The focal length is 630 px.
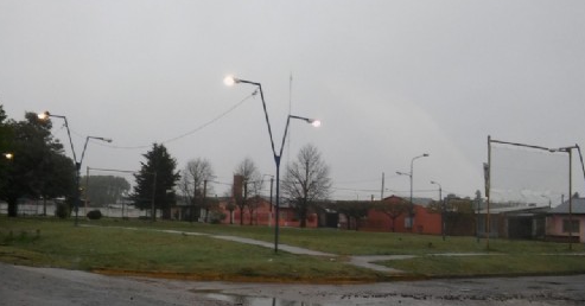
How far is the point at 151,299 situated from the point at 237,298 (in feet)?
7.68

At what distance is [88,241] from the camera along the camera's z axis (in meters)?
30.7

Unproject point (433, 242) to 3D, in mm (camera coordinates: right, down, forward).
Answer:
(10032, 6367, 44341)

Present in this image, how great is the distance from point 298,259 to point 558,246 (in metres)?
31.7

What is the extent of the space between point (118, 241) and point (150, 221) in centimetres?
4738

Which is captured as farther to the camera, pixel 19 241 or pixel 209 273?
pixel 19 241

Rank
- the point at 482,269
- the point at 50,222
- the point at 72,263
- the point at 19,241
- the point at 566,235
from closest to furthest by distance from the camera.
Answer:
1. the point at 72,263
2. the point at 482,269
3. the point at 19,241
4. the point at 50,222
5. the point at 566,235

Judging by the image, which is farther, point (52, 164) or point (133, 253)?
point (52, 164)

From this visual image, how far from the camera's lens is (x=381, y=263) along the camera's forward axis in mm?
25409

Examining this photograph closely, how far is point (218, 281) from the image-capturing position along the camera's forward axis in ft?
63.8

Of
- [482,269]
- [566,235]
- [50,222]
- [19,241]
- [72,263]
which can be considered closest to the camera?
[72,263]

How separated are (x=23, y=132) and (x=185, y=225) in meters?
27.8

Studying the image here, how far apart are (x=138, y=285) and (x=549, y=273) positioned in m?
20.0

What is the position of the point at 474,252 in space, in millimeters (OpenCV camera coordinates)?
(10474, 5718, 35973)

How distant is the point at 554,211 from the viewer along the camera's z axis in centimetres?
6616

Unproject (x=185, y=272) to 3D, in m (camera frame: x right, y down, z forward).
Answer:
(-3.50, 3.91, 20.54)

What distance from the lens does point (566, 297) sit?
737 inches

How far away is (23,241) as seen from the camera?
32970mm

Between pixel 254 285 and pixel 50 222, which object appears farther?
pixel 50 222

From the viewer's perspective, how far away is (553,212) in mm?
65292

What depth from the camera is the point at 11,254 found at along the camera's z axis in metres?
24.7

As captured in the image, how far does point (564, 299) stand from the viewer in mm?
18056

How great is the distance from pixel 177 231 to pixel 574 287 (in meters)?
27.2
